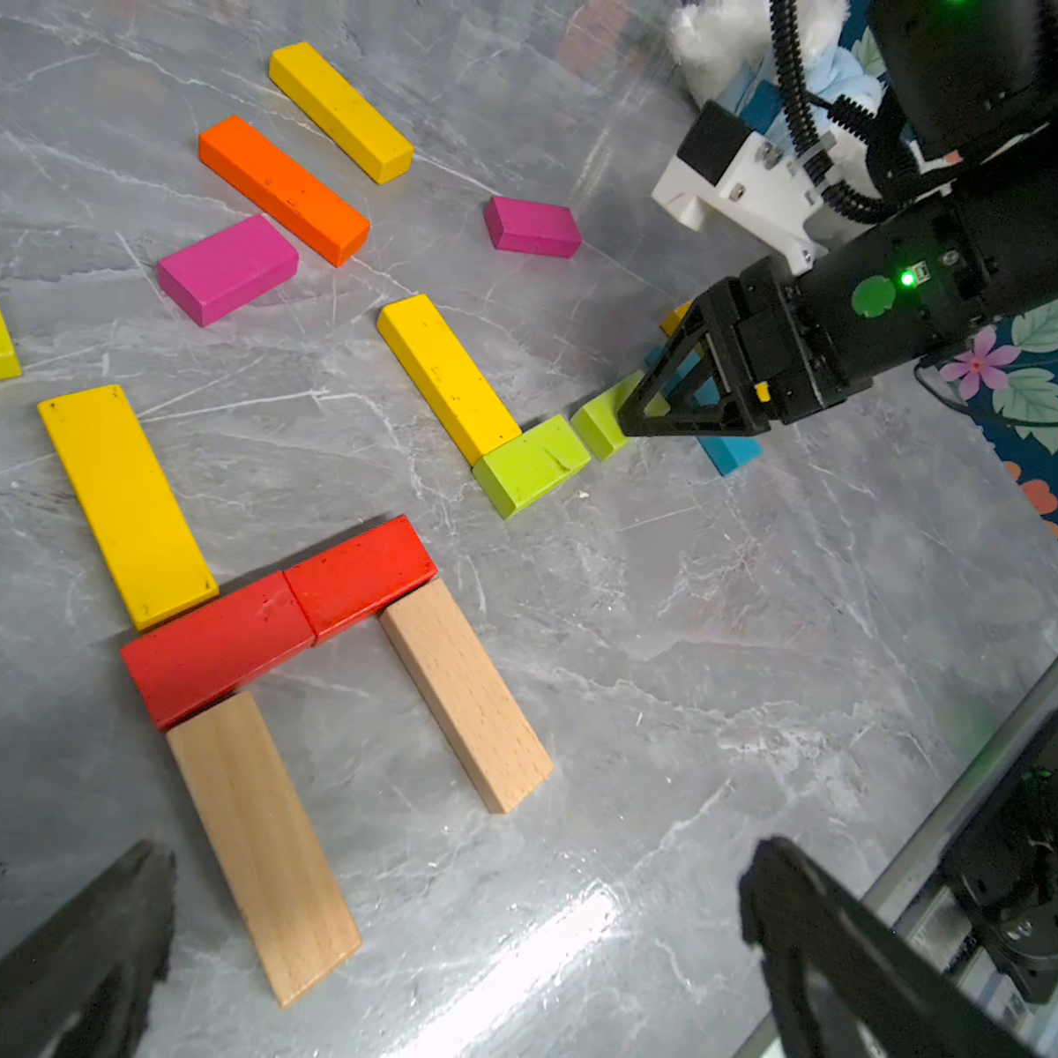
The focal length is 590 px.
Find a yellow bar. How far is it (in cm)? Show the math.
Position in the image: (124, 503)
Edge pixels: (77, 393), (179, 612)
Apparent size = sqrt((179 - 77)**2 + (612 - 393)**2) = 242 px
Physical size ~ 9.1 cm
Distance from the camera = focal length * physical size / apparent size = 590 * 9.1 / 242 = 22.2 cm
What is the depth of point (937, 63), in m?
0.197
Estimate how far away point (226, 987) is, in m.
0.189
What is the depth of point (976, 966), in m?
0.304
